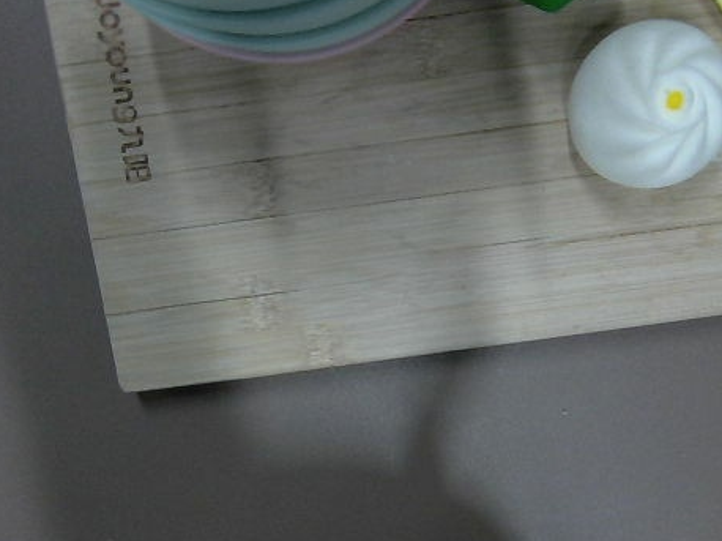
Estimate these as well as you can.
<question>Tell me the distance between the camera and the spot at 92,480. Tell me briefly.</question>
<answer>32.5 cm, roughly.</answer>
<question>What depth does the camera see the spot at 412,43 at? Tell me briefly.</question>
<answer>About 28.7 cm from the camera.</answer>
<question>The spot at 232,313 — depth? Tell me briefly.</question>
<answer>It's roughly 30.2 cm from the lens.</answer>
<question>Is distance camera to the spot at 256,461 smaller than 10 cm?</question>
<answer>no</answer>
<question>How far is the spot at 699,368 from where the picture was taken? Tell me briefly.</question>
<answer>Approximately 30.6 cm.</answer>
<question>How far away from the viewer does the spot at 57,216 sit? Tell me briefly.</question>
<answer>31.2 cm.</answer>
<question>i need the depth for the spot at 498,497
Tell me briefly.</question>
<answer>It's about 31.8 cm away.</answer>
